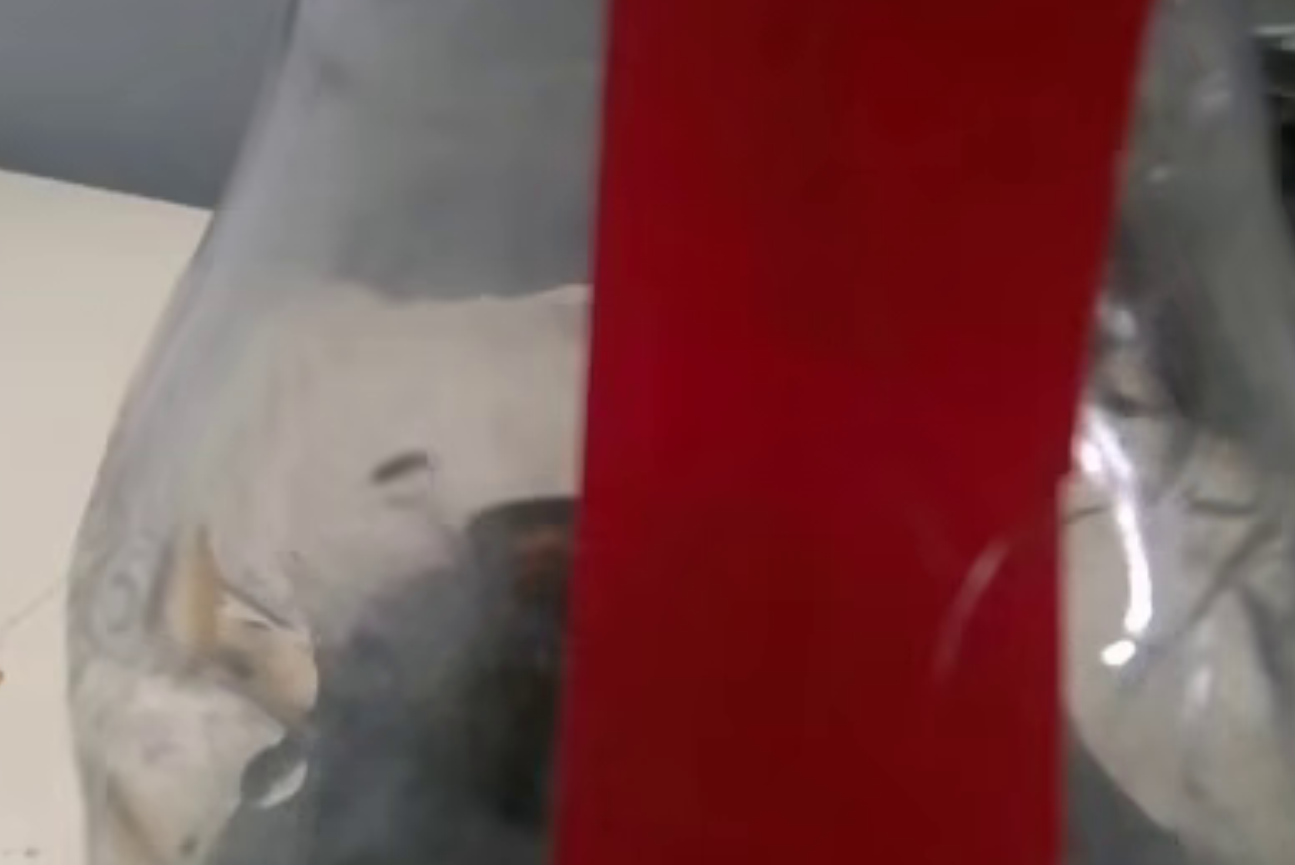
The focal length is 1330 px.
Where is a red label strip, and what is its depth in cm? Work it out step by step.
Location: (852, 509)
Edge pixels: (580, 522), (1057, 555)
Span in pixels = sqrt((1057 - 580)^2 + (555 - 522)^2) = 478 px
Real span: about 3.1 cm
Distance = focal length * real span / span in pixels = 1330 * 3.1 / 478 = 8.6 cm
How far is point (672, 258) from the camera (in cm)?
9.5
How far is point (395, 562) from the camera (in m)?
0.144
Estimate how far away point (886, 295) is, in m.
0.090
